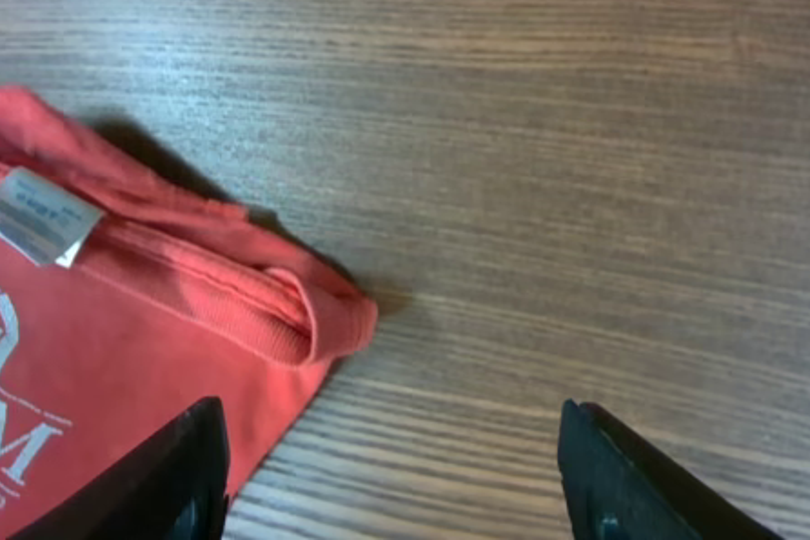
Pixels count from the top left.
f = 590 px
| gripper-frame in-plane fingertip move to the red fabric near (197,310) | left 7.7cm, down 5.1cm |
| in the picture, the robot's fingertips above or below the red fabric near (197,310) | below |
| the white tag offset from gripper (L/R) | left 12.4cm |
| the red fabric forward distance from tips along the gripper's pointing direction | 10.8cm |
